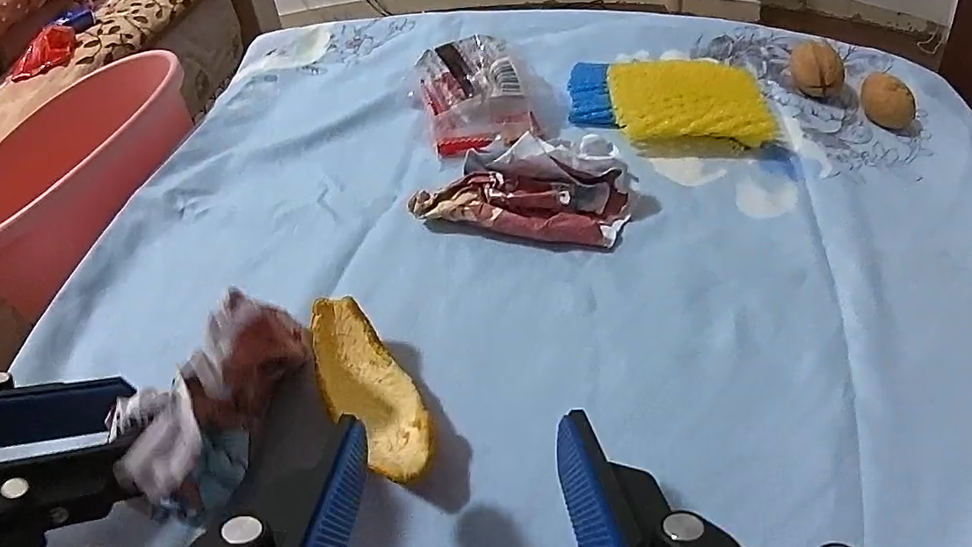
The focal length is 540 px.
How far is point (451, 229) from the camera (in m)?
0.228
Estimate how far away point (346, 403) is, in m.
0.163
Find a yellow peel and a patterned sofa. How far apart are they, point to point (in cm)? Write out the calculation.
Yellow peel: at (374, 389), depth ≈ 16.7 cm
Patterned sofa: at (136, 3), depth ≈ 61.9 cm
Offset across the image ≈ 65.9 cm
Depth offset = 61.9 - 16.7 = 45.2 cm
Distance = sqrt(offset across the image^2 + depth offset^2) = sqrt(65.9^2 + 45.2^2) = 79.9 cm
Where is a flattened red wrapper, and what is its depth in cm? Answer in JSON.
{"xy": [532, 200], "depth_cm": 20.7}
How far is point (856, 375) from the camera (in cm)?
15.4
